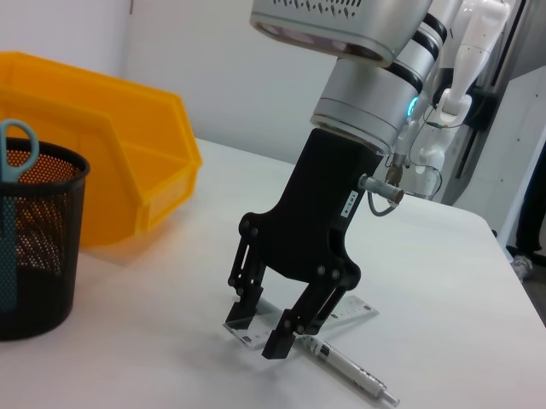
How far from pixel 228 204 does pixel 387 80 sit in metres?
0.335

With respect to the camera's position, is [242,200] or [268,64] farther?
[268,64]

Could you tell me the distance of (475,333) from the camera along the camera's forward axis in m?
0.455

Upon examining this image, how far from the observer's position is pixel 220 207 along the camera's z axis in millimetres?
596

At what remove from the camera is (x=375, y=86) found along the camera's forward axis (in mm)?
298

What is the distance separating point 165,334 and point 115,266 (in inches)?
3.77

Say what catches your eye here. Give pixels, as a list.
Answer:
- ruler (341, 309)

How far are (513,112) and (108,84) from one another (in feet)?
5.763

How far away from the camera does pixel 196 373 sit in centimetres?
32.8

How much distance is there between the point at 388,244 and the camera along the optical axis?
1.963 feet

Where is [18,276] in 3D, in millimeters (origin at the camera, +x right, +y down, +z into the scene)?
(-144, 41, 304)

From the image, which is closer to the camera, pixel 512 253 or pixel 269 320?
pixel 269 320

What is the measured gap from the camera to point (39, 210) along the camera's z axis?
0.295m

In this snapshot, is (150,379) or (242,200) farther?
(242,200)

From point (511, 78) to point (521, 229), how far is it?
951mm

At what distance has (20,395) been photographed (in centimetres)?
28.1

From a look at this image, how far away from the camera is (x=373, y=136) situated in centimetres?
29.9

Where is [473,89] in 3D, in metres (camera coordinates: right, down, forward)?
(0.739, -0.421, 1.885)
